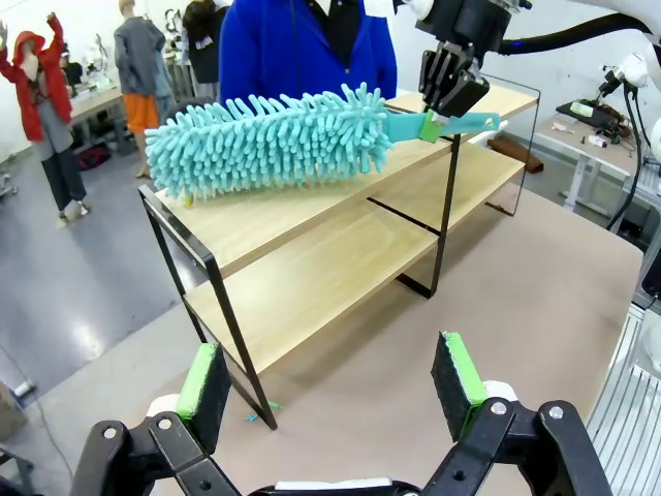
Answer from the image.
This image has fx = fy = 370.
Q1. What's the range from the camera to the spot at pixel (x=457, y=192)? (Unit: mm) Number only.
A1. 745

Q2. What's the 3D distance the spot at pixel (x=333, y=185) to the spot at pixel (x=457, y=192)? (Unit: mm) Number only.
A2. 406

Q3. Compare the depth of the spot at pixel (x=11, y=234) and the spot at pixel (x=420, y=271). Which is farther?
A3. spot at pixel (x=11, y=234)

